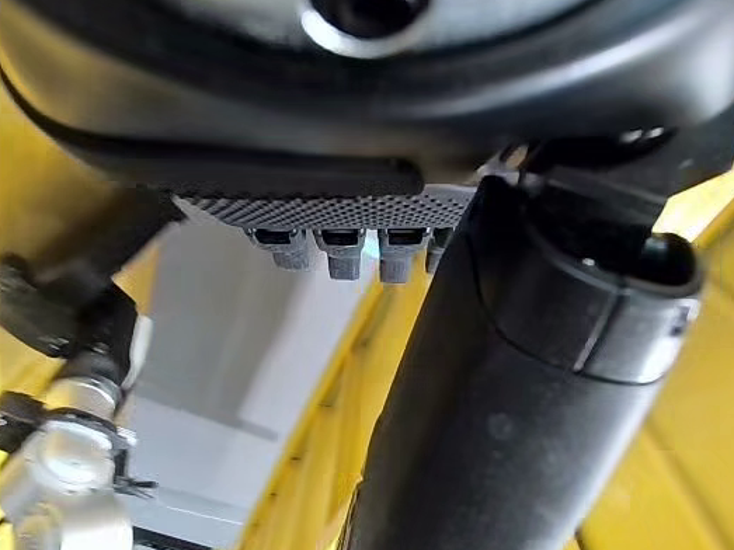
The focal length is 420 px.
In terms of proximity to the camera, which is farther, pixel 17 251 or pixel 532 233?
pixel 17 251

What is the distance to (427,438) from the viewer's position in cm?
6.9

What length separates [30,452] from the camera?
307 millimetres

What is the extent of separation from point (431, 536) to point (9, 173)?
0.412 m

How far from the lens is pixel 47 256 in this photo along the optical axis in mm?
390

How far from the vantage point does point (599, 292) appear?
0.176 ft

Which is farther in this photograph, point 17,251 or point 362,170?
point 17,251

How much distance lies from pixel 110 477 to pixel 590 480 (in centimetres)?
36.4

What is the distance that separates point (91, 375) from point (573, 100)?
421 millimetres

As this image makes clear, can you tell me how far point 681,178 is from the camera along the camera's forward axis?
53mm

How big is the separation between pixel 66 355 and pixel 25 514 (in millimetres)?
127

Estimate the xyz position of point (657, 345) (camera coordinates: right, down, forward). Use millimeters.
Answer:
(39, 10, 55)

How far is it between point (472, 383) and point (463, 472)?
0.055ft

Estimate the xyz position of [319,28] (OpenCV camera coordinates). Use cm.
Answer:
(-0.5, -2.4, 4.5)

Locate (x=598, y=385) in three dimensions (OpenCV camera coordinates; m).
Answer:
(0.033, 0.016, 0.058)

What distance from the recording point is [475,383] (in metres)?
0.062

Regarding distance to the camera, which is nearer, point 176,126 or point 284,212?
point 176,126

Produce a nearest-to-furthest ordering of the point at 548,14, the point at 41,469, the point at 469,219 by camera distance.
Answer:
the point at 548,14 < the point at 469,219 < the point at 41,469

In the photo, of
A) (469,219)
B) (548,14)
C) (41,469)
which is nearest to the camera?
(548,14)

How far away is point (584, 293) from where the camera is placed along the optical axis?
5.4 cm

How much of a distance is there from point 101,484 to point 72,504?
0.021 meters

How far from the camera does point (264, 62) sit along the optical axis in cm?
4.8

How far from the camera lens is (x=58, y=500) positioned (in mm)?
296
